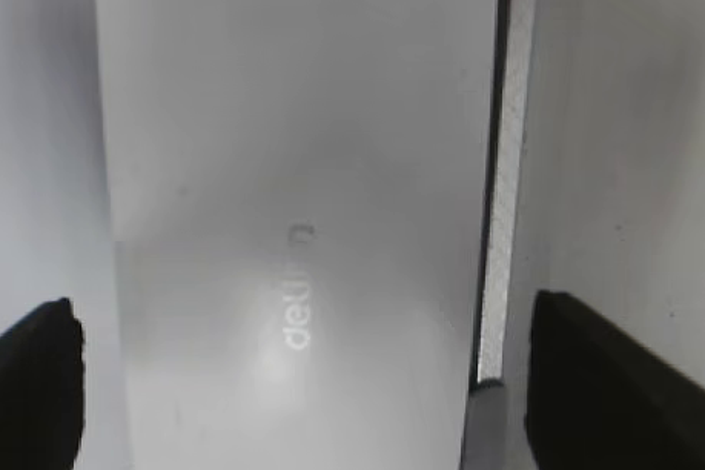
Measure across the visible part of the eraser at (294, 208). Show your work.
True size ≈ 6.4 cm
Edges: (111, 208), (483, 208)
Size in pixels = 483 - 111 = 372 px
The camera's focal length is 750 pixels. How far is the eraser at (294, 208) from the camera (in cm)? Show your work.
Distance = focal length * true size / size in pixels = 750 * 6.4 / 372 = 12.9 cm
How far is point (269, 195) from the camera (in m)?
0.13
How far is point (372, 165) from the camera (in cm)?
12.7
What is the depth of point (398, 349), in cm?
13.8
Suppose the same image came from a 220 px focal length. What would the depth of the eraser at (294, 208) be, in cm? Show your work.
Distance = focal length * true size / size in pixels = 220 * 6.4 / 372 = 3.8 cm
